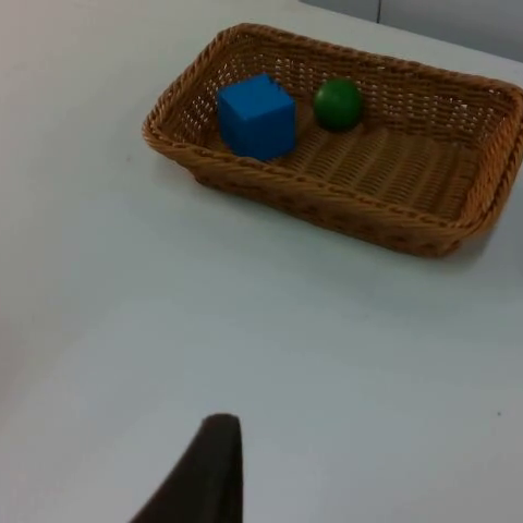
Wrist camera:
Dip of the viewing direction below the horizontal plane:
48°
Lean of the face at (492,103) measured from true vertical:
9°
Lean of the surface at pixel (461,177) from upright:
88°
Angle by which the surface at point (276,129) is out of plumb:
2°
